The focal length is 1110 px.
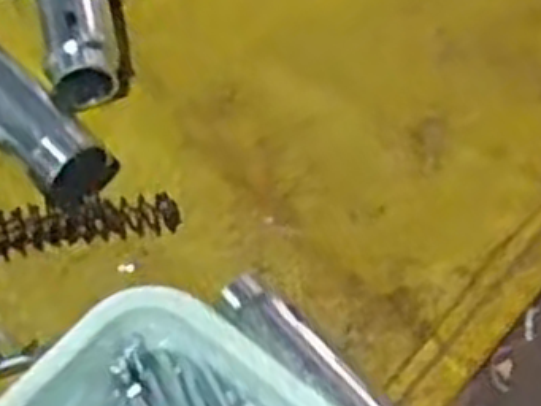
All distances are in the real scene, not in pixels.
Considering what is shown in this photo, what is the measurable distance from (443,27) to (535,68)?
0.115 ft

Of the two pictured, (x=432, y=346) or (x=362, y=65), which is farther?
(x=362, y=65)

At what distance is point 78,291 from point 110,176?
38 mm

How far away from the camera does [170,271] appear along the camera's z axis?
34.1cm

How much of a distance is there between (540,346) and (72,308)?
0.463 ft

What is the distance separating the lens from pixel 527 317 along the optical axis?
0.329 meters

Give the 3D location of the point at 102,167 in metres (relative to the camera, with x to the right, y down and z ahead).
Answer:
(-0.053, -0.011, 0.349)

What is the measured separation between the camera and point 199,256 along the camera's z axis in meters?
0.342

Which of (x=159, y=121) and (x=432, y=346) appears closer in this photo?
(x=432, y=346)

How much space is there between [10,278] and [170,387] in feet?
0.249

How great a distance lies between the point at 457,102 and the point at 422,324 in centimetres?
8.3

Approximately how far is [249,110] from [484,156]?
7.9 cm

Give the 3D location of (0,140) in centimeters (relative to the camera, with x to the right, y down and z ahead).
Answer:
(-8.6, -2.0, 35.1)

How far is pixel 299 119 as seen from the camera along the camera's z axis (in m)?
0.370

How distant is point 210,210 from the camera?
13.83 inches

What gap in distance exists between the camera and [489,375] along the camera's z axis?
0.320 metres

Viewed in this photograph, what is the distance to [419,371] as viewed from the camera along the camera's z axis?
1.041 ft

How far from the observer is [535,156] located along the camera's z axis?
355 mm

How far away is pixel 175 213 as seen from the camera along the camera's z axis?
350mm

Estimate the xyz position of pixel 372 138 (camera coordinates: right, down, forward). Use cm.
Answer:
(3.3, -2.1, 36.5)
